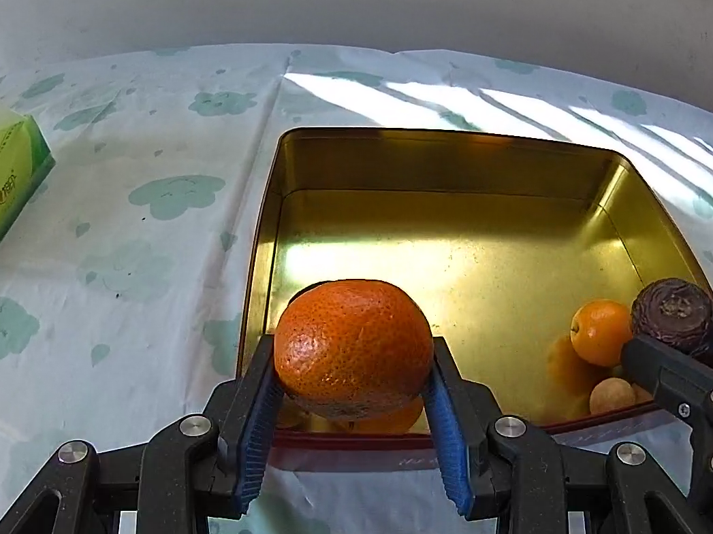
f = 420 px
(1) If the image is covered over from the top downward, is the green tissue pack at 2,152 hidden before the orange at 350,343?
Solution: yes
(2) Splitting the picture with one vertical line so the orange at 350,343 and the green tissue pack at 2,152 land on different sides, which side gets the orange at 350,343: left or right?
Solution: right
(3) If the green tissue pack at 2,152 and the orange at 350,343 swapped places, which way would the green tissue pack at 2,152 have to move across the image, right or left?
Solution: right
